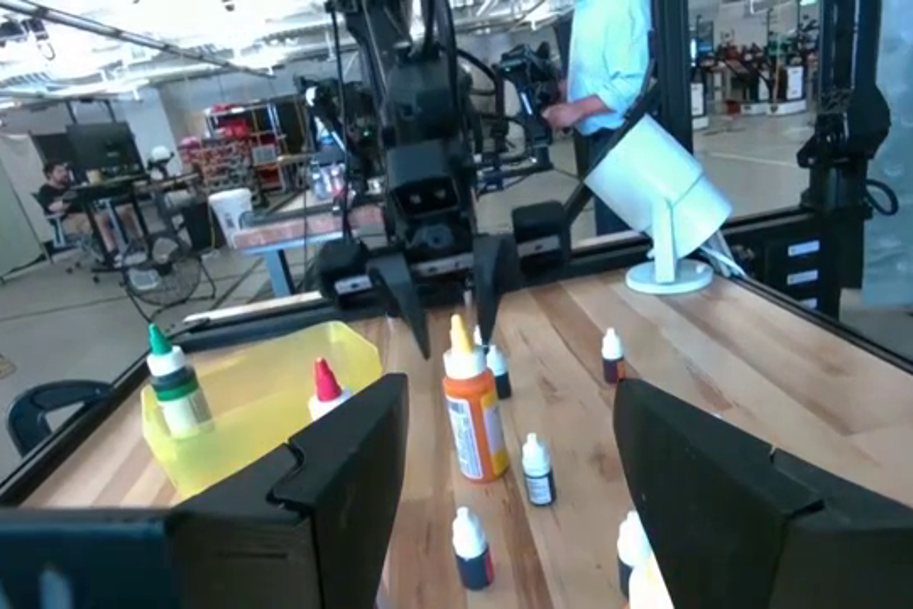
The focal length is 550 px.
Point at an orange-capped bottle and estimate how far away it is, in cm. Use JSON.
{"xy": [470, 379], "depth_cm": 36.5}
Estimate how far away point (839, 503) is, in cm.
6.0
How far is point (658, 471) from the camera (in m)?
0.088
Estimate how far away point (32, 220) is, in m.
4.112
